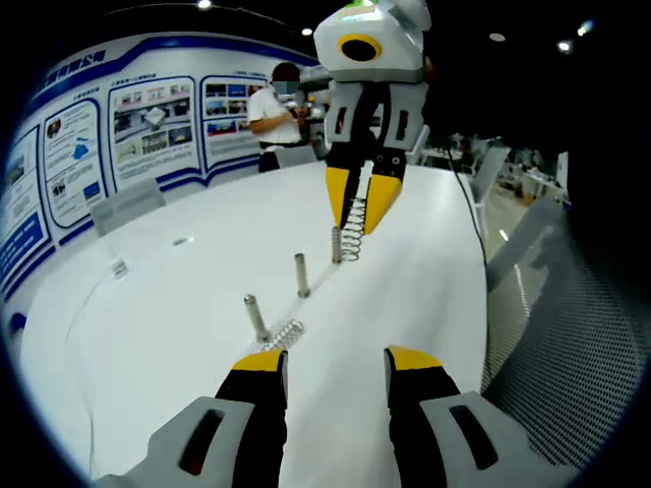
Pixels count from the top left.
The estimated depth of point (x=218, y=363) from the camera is 0.17 metres.
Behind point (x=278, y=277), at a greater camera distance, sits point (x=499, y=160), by 0.44 metres.
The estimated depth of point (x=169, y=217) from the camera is 0.61 metres.
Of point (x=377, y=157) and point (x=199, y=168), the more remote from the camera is point (x=199, y=168).
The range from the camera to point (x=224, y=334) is 0.21 metres.
